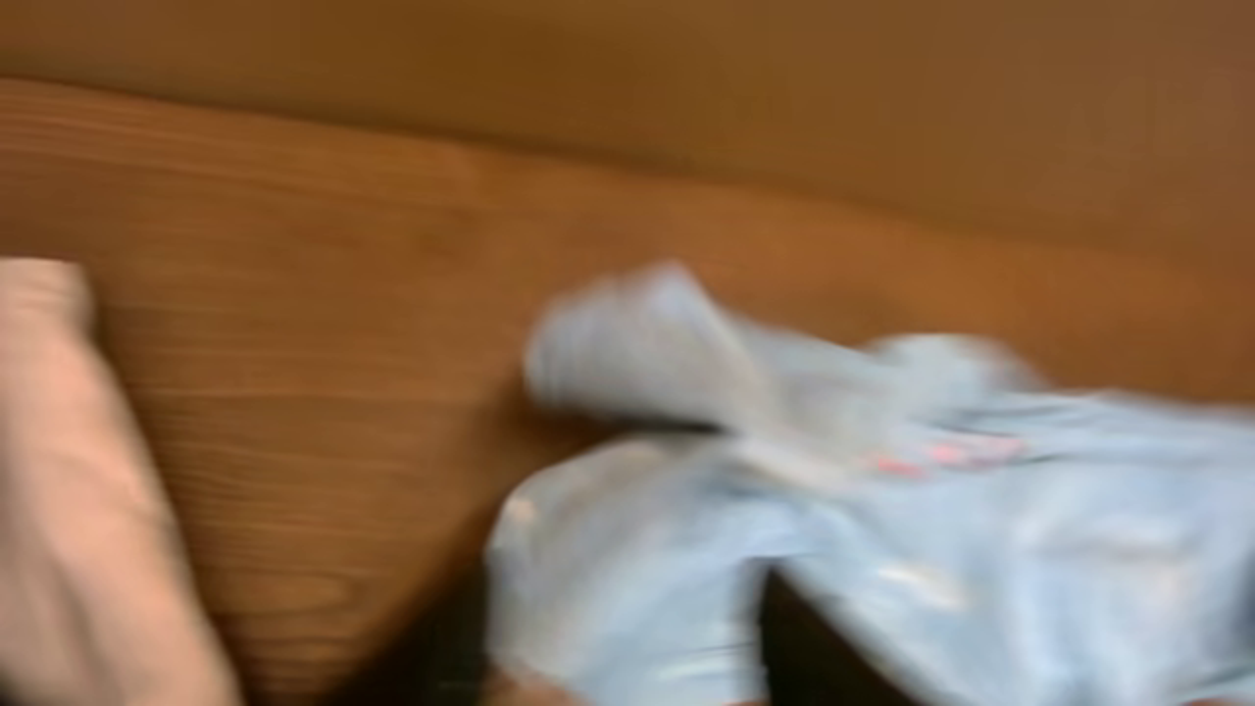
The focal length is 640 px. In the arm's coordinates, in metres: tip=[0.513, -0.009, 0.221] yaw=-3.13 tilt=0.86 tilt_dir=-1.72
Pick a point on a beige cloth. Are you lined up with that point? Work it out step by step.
Beige cloth: at (106, 634)
Where the gripper would land, going straight down: (542, 602)
Error right in the picture ≈ -0.161 m
Error up in the picture ≈ -0.013 m
Picture right, in the arm's axes = (cos(yaw), sin(yaw)) = (cos(-3.13), sin(-3.13)) = (-1.000, -0.012)
Picture up, in the arm's axes = (-sin(yaw), cos(yaw)) = (0.012, -1.000)
Move = error right × picture right + error up × picture up = -0.161 × (-1.000, -0.012) + (-0.013) × (0.012, -1.000) = (0.161, 0.015) m
Target = tip + move = (0.513, -0.009) + (0.161, 0.015) = (0.674, 0.006) m
Distance to move = √(0.161² + 0.015²) = 0.162 m
Lined up (within 0.02 m)? 0.162 ≥ 0.02, so no
